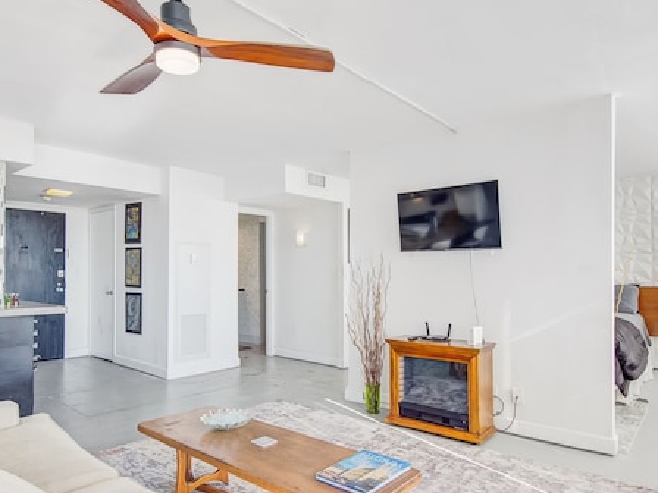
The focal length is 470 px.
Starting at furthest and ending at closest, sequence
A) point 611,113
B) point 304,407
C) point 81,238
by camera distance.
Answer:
point 81,238 > point 304,407 > point 611,113

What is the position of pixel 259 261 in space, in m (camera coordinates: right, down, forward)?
(-1.20, 0.27, 8.13)

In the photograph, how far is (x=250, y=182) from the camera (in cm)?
583

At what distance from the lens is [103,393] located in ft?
15.8

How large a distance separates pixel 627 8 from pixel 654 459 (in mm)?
2817

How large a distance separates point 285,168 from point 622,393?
13.3 feet

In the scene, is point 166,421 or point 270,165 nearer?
point 166,421

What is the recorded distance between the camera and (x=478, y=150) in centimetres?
407

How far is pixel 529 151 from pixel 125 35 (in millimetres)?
2974

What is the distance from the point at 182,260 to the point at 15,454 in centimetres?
380

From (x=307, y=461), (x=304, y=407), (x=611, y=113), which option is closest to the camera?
(x=307, y=461)

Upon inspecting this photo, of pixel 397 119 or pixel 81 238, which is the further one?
pixel 81 238

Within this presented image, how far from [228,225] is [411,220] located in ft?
9.52

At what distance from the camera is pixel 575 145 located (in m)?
3.58

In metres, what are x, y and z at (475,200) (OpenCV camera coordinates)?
(1.20, -0.38, 3.94)

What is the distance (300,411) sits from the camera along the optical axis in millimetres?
4258

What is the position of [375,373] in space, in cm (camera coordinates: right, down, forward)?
(42, 117, 433)

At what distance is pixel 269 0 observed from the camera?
7.30 feet

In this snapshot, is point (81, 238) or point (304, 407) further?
point (81, 238)

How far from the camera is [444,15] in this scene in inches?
93.5

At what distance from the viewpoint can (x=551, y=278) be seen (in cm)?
365

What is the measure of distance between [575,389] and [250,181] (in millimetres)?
4078

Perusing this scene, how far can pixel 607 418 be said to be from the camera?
11.0ft
